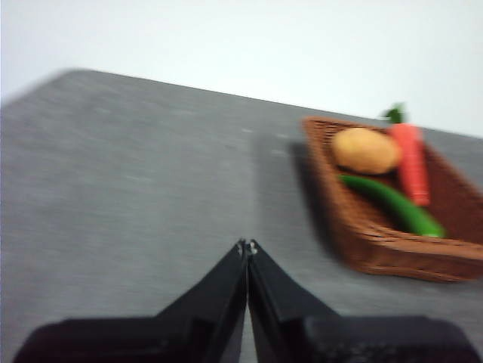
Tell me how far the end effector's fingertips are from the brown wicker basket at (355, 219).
7.1 in.
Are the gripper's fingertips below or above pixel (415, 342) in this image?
Above.
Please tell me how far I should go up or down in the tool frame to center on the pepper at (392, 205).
Down 3.5 in.
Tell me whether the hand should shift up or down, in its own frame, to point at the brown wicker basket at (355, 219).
Down.
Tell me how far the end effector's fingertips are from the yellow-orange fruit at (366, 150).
14.6 in.
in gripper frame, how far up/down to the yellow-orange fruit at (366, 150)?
Down 2.0 in.
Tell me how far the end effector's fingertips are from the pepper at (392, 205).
11.9 in.
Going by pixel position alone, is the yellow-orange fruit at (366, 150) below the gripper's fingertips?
No.
